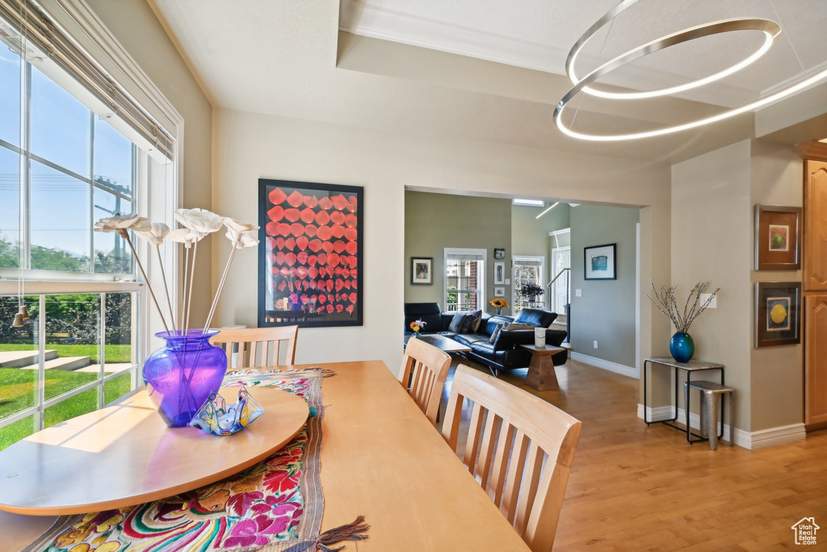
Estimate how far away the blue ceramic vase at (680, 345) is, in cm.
298.8
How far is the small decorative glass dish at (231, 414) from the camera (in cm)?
87.9
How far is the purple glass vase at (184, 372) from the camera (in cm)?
90.4
